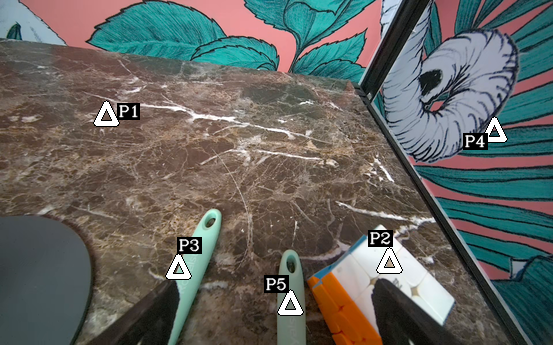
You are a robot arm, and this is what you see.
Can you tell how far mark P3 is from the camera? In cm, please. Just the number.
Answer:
15.3
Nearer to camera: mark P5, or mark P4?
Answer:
mark P5
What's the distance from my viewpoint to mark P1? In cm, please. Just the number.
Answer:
23.7
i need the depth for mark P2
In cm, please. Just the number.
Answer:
12.4
